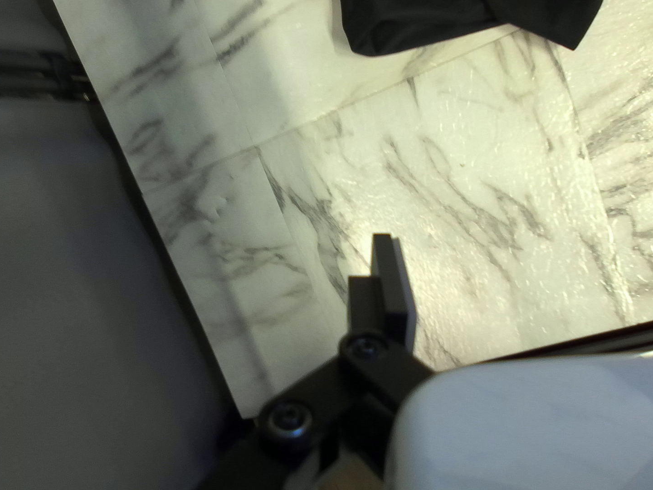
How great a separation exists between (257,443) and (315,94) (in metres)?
0.458

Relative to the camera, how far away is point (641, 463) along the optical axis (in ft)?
0.199

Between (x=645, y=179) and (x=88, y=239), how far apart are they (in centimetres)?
55.4

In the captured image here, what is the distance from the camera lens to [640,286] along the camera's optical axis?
1.546 feet

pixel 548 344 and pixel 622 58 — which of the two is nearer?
pixel 622 58

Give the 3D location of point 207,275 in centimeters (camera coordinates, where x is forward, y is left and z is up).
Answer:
(58.6, 14.2, -3.7)

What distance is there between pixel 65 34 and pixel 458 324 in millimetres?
545

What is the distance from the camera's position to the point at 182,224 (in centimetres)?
57.9

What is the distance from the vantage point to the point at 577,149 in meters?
0.458

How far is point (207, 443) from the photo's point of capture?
0.584 meters

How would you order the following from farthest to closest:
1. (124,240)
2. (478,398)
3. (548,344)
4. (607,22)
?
(124,240) → (548,344) → (607,22) → (478,398)

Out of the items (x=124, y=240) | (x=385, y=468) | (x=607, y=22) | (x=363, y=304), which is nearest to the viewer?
(x=385, y=468)

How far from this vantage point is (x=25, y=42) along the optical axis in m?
0.523

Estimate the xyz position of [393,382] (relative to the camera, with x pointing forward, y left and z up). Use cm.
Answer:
(9.2, -1.3, -2.6)

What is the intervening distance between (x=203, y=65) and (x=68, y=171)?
185mm

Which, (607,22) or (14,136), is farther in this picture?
(14,136)

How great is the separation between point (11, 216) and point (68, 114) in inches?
6.37

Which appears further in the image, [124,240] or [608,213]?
[124,240]

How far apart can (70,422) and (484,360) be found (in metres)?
0.412

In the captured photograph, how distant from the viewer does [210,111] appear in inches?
21.19

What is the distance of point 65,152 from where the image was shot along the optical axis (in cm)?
53.6

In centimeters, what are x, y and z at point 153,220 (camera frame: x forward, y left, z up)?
(58.5, 20.5, 2.9)

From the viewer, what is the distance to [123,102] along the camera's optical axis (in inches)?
22.06
